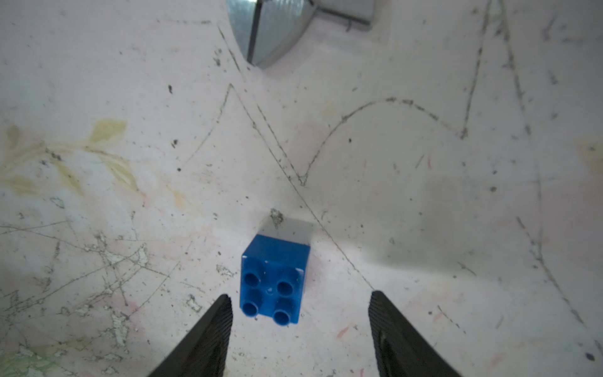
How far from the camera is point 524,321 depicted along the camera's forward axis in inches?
4.11

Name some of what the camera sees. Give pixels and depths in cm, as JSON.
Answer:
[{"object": "loose blue square lego brick", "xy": [274, 284], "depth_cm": 10.0}]

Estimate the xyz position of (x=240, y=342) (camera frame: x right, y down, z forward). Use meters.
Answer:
(-0.040, 0.101, 0.145)

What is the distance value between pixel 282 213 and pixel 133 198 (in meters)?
0.09

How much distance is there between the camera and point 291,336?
0.442 ft

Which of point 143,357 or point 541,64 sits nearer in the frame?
point 541,64

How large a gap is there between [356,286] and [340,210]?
0.141 feet

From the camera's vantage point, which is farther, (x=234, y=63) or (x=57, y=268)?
(x=57, y=268)

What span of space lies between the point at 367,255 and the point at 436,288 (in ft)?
0.12

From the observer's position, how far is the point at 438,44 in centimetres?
8.2

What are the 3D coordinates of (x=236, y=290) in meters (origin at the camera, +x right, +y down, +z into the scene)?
(-0.040, 0.062, 0.133)

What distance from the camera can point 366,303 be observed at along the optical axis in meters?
0.12

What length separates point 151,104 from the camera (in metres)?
0.11

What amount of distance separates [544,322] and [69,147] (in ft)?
0.90

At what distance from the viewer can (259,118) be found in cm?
10.2

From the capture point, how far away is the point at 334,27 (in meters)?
0.09

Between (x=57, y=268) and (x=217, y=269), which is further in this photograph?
(x=57, y=268)

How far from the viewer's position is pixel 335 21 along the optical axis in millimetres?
86
